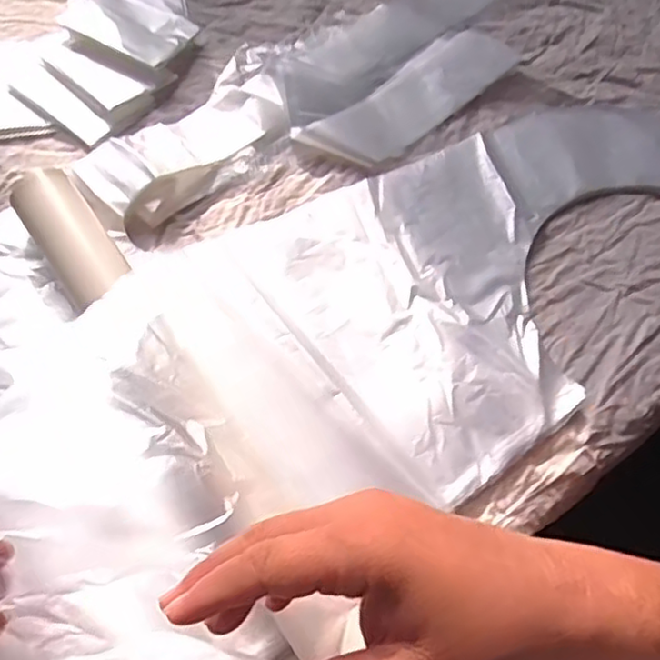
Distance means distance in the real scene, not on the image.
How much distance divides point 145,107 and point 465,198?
0.761 ft

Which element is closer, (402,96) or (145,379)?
(145,379)

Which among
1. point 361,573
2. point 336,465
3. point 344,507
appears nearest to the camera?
point 361,573

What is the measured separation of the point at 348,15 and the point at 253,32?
0.077 m

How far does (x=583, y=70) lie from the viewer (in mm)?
557

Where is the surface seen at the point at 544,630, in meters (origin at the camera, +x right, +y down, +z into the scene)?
(0.069, 0.097, 0.223)

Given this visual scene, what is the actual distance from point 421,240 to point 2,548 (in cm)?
30.9

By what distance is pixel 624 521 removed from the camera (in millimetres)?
1023

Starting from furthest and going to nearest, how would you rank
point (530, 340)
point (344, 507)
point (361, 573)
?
1. point (530, 340)
2. point (344, 507)
3. point (361, 573)

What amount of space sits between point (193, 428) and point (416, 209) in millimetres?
232

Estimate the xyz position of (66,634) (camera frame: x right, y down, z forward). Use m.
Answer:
(-0.128, 0.148, 0.319)

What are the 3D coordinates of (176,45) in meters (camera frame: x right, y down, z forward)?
(-0.112, -0.207, 0.507)

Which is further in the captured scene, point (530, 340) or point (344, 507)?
point (530, 340)

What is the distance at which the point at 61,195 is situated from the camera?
0.411m

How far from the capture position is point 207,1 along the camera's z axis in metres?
0.554

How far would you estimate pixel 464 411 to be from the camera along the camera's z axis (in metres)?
0.404

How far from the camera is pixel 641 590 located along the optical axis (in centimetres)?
23.9

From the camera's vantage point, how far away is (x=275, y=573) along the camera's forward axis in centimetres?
22.1

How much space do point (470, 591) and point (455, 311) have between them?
23.5 centimetres

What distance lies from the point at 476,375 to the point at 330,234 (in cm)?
12.9

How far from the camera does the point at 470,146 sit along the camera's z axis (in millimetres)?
493

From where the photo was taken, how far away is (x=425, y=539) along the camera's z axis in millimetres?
227

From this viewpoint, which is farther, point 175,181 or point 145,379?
point 175,181
